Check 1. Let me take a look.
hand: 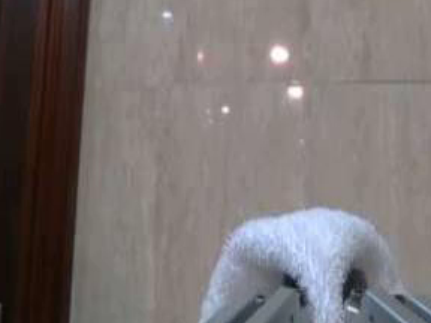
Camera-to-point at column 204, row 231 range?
About 504mm
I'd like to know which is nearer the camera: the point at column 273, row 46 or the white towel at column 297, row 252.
The white towel at column 297, row 252
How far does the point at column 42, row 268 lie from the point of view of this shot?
About 521mm
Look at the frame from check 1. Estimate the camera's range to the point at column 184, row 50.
About 534mm
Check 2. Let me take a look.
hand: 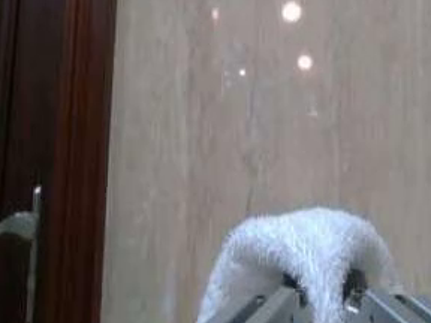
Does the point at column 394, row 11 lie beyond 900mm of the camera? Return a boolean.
False
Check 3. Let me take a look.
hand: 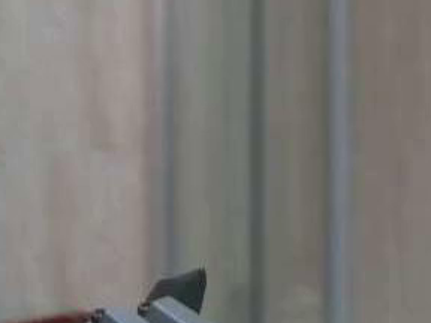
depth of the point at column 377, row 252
About 1038mm
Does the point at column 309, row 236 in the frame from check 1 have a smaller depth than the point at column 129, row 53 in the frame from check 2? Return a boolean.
True
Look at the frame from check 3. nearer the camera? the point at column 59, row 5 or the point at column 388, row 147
The point at column 59, row 5
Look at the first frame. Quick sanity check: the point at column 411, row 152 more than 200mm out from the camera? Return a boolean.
True
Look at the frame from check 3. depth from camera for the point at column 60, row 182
About 829mm
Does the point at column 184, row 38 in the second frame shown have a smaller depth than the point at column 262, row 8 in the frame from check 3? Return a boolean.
True
